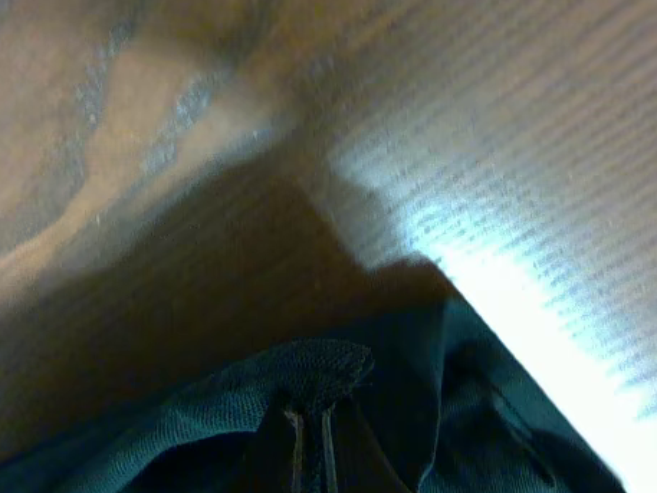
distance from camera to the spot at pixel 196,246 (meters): 0.139
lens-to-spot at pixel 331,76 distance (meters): 0.116
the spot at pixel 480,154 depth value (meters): 0.125
